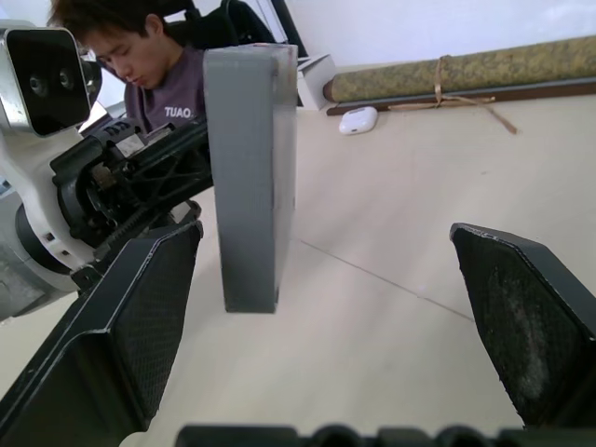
distance between the point at (139,148) and the point at (509,131) (mm):
361
the point at (144,80) / the point at (91,215) distance (mm):
834
the point at (191,180) range from camera (mm):
157
depth excess of the point at (341,99) over the point at (509,131) (mm):
232
d(the point at (341,99), the point at (120,321)) (mm):
597
proximity winner the point at (144,80) vs the point at (91,215):
point at (91,215)
